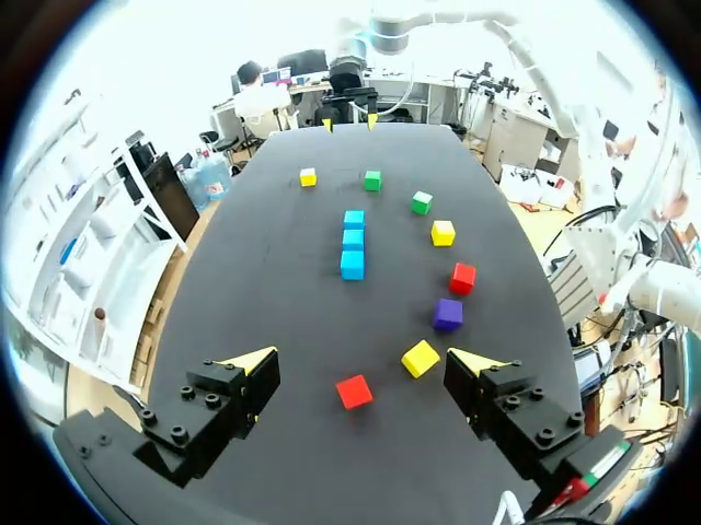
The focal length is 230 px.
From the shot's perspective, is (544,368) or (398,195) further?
(398,195)

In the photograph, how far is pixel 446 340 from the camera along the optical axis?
27.4 cm

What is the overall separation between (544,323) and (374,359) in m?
0.27

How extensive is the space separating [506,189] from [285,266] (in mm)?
1983

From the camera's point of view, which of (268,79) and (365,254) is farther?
(268,79)

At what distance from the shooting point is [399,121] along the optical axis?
2171 millimetres

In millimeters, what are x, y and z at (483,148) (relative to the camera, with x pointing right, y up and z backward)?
(1452, 1421, -2191)

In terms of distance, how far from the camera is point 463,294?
31.2 cm

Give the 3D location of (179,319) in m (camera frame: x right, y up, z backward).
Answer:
(-0.310, -0.089, -0.296)

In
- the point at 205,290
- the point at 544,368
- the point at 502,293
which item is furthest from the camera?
the point at 205,290

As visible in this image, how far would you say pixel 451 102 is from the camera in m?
2.17

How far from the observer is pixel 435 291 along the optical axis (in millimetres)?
318

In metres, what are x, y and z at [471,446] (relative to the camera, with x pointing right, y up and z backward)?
(0.130, -0.211, -0.187)

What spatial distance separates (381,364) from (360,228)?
21.1 centimetres

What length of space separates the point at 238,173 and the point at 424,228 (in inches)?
94.40

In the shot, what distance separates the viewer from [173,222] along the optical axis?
1.34 m

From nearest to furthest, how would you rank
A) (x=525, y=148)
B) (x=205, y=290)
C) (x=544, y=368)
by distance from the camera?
(x=544, y=368)
(x=205, y=290)
(x=525, y=148)

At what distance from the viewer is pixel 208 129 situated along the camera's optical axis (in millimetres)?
1965

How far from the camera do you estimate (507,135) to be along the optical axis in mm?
1447

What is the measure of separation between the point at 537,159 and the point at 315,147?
2.10 metres

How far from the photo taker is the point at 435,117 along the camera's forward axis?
2.37m
